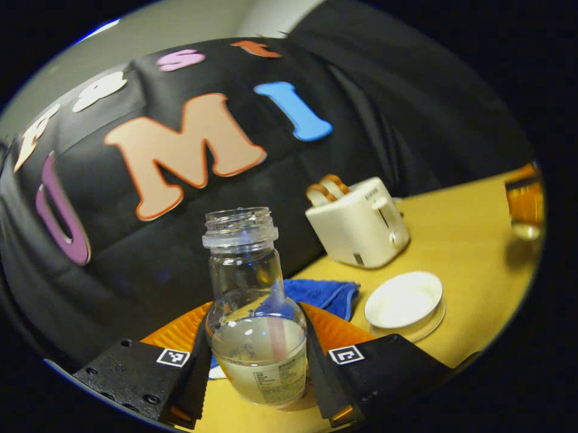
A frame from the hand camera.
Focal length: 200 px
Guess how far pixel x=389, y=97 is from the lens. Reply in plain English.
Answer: Approximately 490 mm.
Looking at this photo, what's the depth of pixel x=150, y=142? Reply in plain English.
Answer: It's roughly 327 mm from the lens.
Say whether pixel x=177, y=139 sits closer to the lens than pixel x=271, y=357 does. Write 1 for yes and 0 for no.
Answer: 0
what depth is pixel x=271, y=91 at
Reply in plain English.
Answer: Roughly 471 mm from the viewpoint.
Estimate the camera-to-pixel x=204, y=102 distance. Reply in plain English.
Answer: It's roughly 385 mm from the lens.
